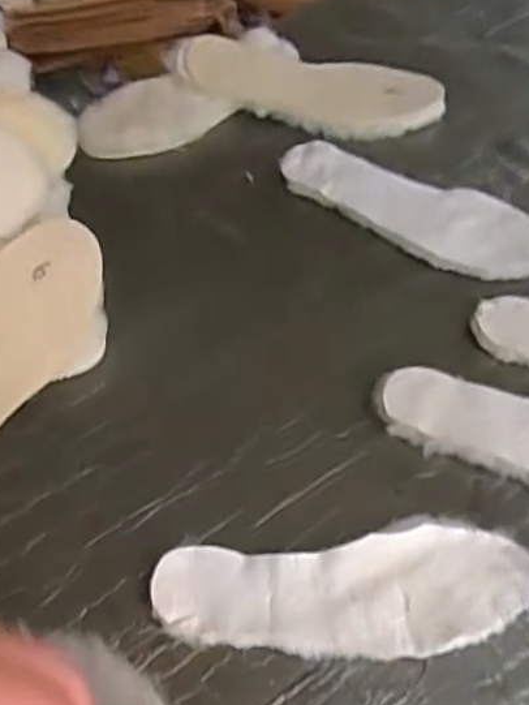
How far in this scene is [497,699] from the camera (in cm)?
47.8

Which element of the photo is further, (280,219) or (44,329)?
(280,219)

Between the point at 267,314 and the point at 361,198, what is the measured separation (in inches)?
6.49

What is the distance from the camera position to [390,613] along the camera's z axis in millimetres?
500

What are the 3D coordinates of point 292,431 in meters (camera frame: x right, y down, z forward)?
(0.023, 0.072, 0.627)

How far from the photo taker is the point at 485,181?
82.8 centimetres

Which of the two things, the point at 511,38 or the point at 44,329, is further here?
the point at 511,38

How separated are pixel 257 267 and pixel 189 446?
0.21 meters

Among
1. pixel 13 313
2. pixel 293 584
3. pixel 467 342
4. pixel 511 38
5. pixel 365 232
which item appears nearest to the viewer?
pixel 293 584

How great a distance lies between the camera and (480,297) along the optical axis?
703 mm

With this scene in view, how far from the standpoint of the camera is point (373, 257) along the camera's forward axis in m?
0.76

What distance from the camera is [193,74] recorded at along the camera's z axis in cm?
86.9

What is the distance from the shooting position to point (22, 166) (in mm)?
623

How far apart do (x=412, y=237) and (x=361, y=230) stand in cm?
5.2

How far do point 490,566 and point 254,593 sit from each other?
17.4cm

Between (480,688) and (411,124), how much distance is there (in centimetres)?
60.6

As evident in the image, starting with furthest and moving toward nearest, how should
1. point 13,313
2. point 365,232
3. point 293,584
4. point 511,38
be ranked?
point 511,38 > point 365,232 > point 13,313 > point 293,584

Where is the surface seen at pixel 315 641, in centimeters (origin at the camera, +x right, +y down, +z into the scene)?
(3.7, 20.4, 49.0)

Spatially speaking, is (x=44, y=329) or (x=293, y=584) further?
(x=44, y=329)

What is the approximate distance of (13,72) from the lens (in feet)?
2.20

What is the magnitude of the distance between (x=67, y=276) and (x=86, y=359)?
7.1 centimetres

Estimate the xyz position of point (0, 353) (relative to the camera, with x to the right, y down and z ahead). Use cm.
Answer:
(-22.1, 0.5, 61.7)

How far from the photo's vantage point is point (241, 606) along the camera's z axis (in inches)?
19.63
